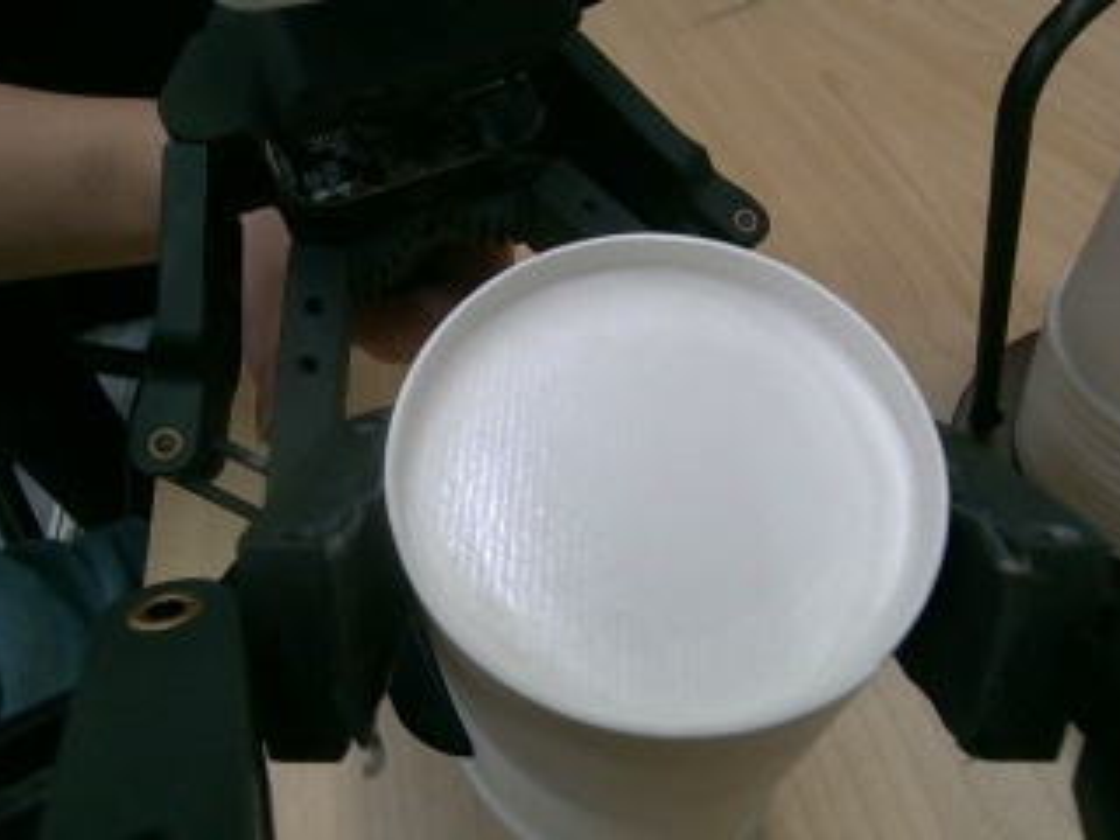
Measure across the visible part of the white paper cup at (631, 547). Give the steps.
Real size ≈ 5.2 cm
Endpoints: (424, 614), (941, 449)
Size in the image = √((941 - 424)² + (614 - 449)²) = 543 px
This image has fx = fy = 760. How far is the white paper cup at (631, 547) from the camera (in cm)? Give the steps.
Distance from the camera = focal length × real size / size in the image = 760 × 5.2 / 543 = 7.3 cm
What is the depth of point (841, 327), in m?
0.08
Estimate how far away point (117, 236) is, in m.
0.24
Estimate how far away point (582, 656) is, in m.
0.07
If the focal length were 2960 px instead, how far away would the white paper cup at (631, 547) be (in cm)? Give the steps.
Distance from the camera = focal length × real size / size in the image = 2960 × 5.2 / 543 = 28.3 cm
